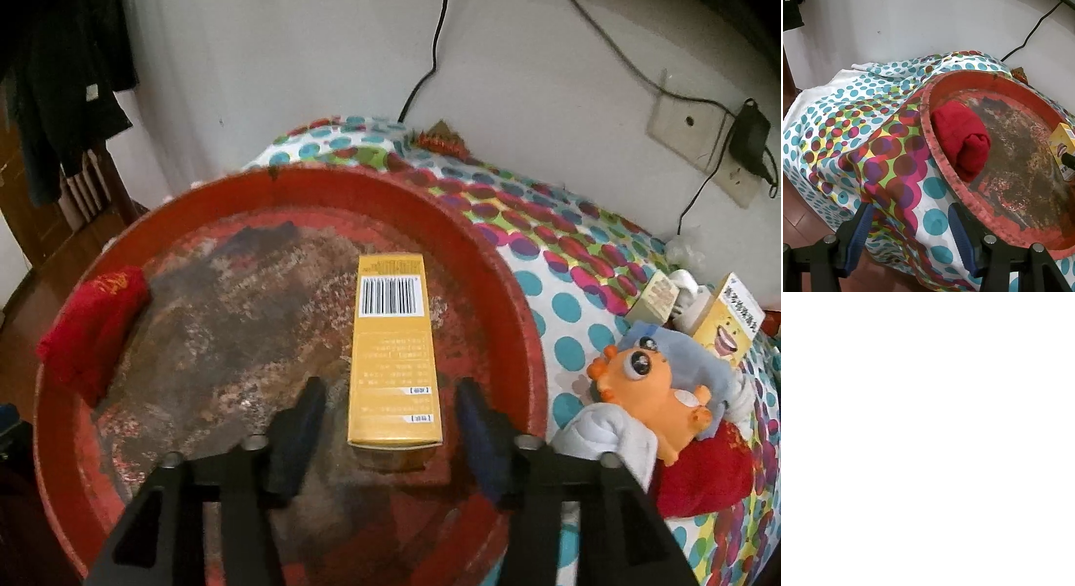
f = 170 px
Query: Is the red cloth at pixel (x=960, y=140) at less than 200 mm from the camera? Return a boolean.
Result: True
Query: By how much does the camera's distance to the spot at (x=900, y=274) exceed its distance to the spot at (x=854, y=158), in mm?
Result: Approx. 398 mm
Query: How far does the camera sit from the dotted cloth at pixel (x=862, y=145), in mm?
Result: Approx. 191 mm
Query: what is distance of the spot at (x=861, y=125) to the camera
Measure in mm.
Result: Approx. 320 mm
